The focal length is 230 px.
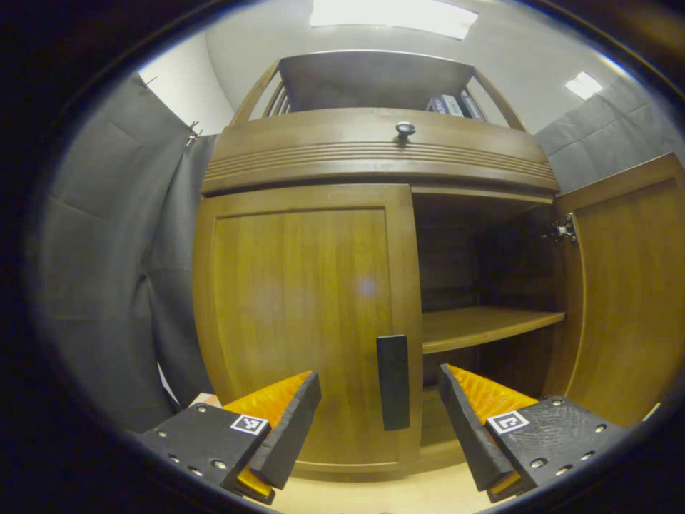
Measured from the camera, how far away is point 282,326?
0.849 ft

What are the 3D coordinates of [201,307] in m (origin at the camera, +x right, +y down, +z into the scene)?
(-0.190, 0.073, 0.255)

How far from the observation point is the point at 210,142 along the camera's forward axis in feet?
3.164

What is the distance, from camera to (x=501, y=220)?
0.416 metres

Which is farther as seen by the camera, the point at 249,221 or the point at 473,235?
the point at 473,235

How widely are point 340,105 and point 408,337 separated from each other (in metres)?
0.886

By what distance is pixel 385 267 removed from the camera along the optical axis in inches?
10.60

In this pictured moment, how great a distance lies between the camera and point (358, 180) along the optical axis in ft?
0.947

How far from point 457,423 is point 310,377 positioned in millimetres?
107

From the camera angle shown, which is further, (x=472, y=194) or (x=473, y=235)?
(x=473, y=235)

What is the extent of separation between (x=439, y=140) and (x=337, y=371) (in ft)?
1.294

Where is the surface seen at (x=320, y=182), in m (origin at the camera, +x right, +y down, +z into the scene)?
(-0.031, -0.112, 0.290)

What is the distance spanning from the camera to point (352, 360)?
9.88 inches

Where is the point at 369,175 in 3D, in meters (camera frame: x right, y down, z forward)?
(0.033, -0.121, 0.280)

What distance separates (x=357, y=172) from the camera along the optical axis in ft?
0.911

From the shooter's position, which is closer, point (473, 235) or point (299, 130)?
point (299, 130)

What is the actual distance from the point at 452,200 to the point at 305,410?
1.163ft

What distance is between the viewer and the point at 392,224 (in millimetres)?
274

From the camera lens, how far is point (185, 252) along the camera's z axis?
86.3cm

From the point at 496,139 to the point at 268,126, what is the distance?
38.9cm

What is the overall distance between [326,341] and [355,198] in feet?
0.662
